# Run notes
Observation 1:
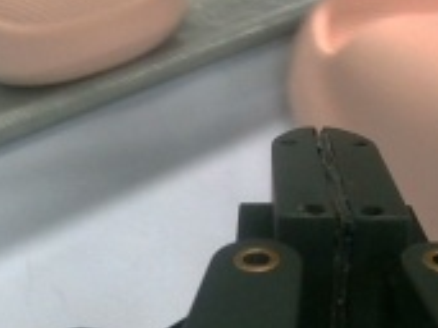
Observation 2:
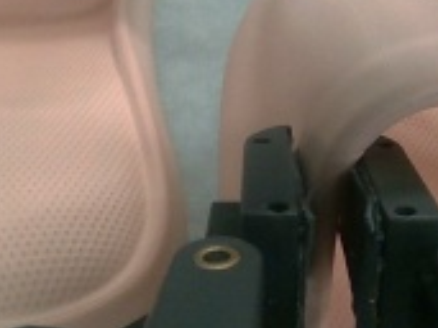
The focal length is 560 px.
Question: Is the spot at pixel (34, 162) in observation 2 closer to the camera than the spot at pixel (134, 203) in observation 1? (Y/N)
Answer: Y

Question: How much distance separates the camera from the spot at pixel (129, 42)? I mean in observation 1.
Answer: 20.3 centimeters

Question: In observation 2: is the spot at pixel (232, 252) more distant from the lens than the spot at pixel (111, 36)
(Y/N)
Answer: N

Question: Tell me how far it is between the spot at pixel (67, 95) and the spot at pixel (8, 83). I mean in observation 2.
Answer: 1.8 centimeters

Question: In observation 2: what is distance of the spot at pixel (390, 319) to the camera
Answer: 7.9 centimeters

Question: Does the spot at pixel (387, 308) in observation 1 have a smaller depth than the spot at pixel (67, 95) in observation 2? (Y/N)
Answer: Y

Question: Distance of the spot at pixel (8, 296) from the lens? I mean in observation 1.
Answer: 16.5 centimeters

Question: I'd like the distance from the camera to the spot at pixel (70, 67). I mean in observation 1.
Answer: 19.7 centimeters

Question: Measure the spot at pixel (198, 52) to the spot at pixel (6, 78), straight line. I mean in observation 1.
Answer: 6.9 centimeters

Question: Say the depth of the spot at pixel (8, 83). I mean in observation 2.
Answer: 17.7 centimeters

